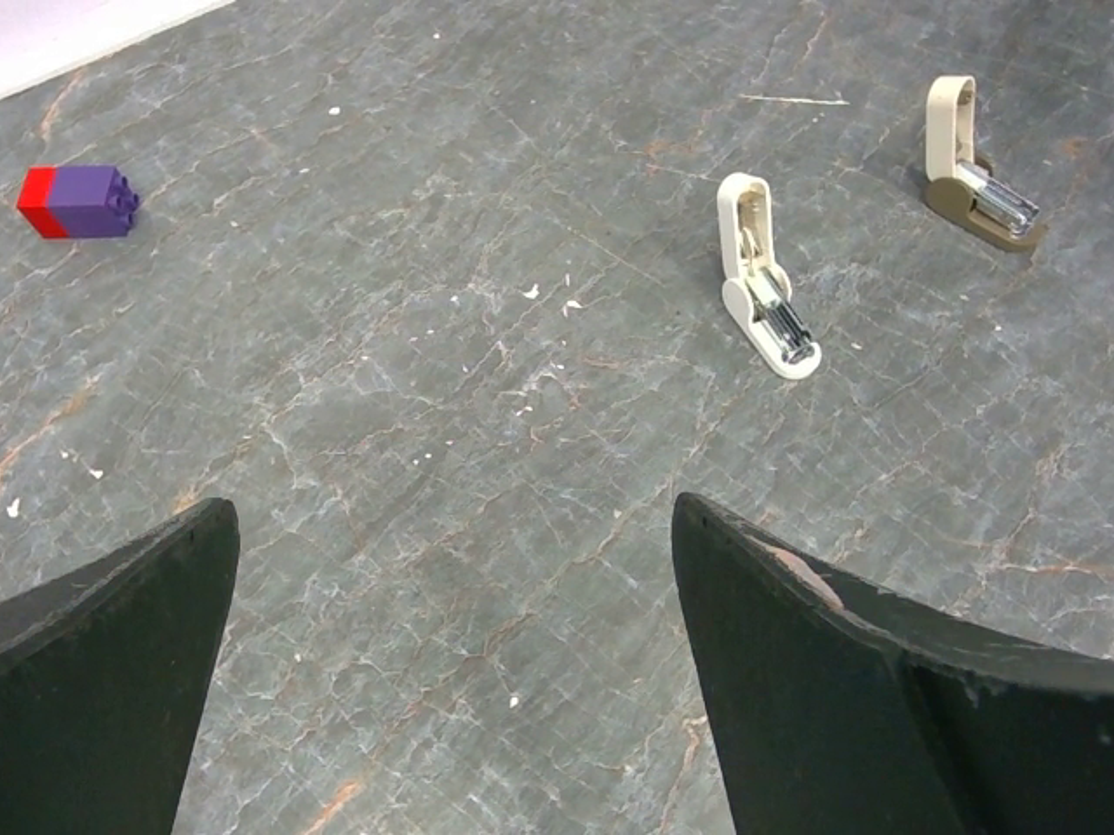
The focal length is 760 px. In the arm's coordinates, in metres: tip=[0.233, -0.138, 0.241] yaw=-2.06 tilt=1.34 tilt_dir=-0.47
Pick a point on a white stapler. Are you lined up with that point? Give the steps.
White stapler: at (763, 279)
Going straight down, the gripper lands at: (496, 675)
Offset right in the image ≈ 0.153 m
Offset up in the image ≈ 0.202 m
Image right, in the arm's axes = (cos(yaw), sin(yaw)) = (cos(-2.06), sin(-2.06)) = (-0.470, -0.883)
Image up, in the arm's axes = (-sin(yaw), cos(yaw)) = (0.883, -0.470)
Move = offset right * image right + offset up * image up = 0.153 * (-0.470, -0.883) + 0.202 * (0.883, -0.470) = (0.106, -0.230) m
New position = tip + move = (0.233, -0.138) + (0.106, -0.230) = (0.339, -0.368) m
Length of the move = sqrt(0.106^2 + (-0.230)^2) = 0.253 m
Lined up (within 0.02 m)? 0.253 >= 0.02, so no
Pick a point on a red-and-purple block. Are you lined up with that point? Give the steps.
Red-and-purple block: at (77, 200)
Going straight down, the gripper lands at: (496, 675)
Offset right in the image ≈ -0.246 m
Offset up in the image ≈ 0.276 m
Image right, in the arm's axes = (cos(yaw), sin(yaw)) = (cos(-2.06), sin(-2.06)) = (-0.470, -0.883)
Image up, in the arm's axes = (-sin(yaw), cos(yaw)) = (0.883, -0.470)
Move = offset right * image right + offset up * image up = -0.246 * (-0.470, -0.883) + 0.276 * (0.883, -0.470) = (0.359, 0.087) m
New position = tip + move = (0.233, -0.138) + (0.359, 0.087) = (0.592, -0.051) m
Length of the move = sqrt(0.359^2 + 0.087^2) = 0.369 m
Lined up (within 0.02 m)? 0.369 >= 0.02, so no
